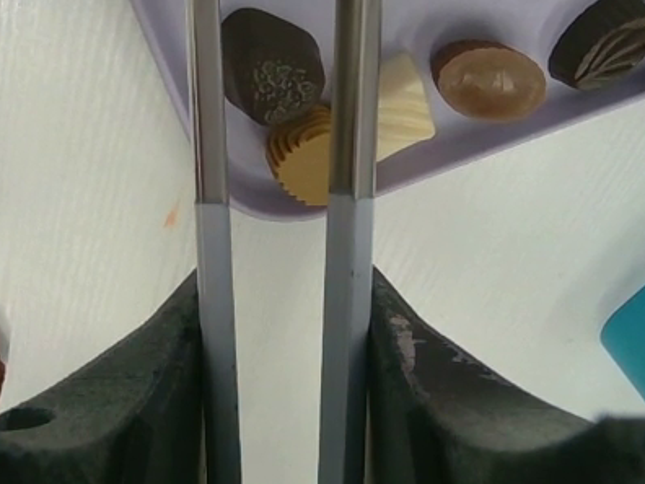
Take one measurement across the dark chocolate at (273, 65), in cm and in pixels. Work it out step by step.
Actual size ≈ 3.1 cm
Endpoints: (271, 15), (277, 124)
Apparent size = √((277 − 271)² + (124 − 15)²) = 109 px
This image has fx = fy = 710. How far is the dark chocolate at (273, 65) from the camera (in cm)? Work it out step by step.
Depth = focal length × actual size / apparent size = 710 × 3.1 / 109 = 20.2 cm
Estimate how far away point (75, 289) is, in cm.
24.9
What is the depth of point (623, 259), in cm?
32.4
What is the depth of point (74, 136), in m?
0.21
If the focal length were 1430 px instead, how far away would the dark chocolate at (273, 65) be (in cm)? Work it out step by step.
Depth = focal length × actual size / apparent size = 1430 × 3.1 / 109 = 40.7 cm
